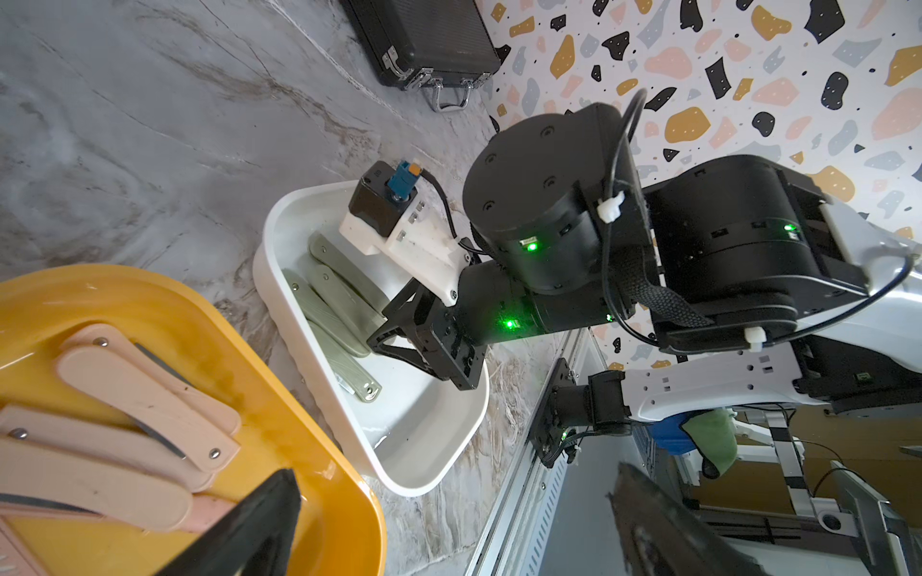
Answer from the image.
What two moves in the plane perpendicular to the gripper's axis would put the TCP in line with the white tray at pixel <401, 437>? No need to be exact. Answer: Move the gripper 5 cm to the left and 17 cm down.
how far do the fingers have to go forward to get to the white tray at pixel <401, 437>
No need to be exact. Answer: It's 17 cm.
